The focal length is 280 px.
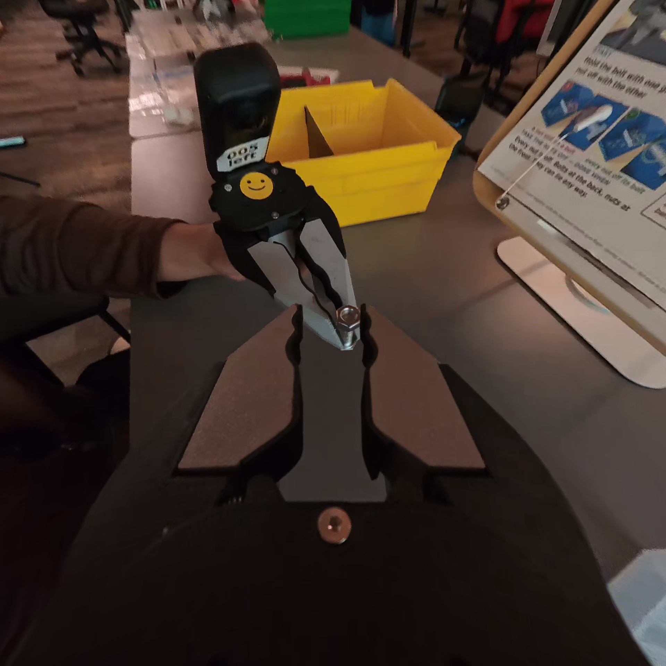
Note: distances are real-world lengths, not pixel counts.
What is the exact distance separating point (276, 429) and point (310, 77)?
88.6cm

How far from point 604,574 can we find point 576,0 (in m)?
0.92

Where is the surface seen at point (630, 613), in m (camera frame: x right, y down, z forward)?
(0.169, 0.159, 0.159)

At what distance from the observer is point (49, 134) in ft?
7.16

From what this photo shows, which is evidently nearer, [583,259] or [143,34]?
[583,259]

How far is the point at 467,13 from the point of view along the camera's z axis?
202.6 centimetres

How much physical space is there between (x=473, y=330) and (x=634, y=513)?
187 mm

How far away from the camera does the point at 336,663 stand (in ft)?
0.12

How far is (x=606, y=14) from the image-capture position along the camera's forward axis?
0.764 feet

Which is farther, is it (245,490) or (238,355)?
(238,355)

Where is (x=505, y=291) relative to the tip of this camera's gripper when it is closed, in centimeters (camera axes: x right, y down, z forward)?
(21.0, -3.7, 18.6)

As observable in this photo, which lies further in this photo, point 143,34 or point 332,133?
point 143,34

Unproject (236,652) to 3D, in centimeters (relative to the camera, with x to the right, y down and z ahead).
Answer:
(-1.3, 4.2, 3.7)

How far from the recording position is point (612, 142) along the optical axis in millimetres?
232

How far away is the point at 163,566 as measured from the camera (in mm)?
45

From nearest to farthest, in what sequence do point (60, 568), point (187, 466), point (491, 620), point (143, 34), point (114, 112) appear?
1. point (491, 620)
2. point (187, 466)
3. point (60, 568)
4. point (143, 34)
5. point (114, 112)

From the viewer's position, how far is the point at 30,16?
398.5 centimetres

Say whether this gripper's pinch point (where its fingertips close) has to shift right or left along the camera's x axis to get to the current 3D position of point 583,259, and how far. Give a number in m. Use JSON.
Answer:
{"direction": "right", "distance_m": 0.209}

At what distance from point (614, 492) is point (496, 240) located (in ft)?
1.01

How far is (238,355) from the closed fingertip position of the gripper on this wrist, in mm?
68

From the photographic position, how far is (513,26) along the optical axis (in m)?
1.81

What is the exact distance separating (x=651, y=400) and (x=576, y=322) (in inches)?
3.71

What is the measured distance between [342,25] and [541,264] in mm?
1145

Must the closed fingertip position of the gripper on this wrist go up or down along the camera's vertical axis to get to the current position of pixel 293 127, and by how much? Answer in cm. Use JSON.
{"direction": "up", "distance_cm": 31.7}

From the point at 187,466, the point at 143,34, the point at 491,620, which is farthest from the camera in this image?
the point at 143,34

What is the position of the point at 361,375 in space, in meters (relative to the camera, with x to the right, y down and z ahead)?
(0.028, 0.042, 0.279)

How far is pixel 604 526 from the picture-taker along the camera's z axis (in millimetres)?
211
